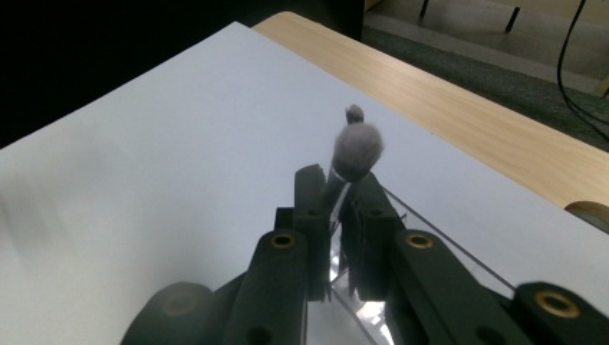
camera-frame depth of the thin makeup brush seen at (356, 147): 6.8 cm
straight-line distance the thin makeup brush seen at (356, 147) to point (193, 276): 24.9 cm
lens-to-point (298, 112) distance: 37.1 cm
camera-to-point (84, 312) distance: 26.7 cm
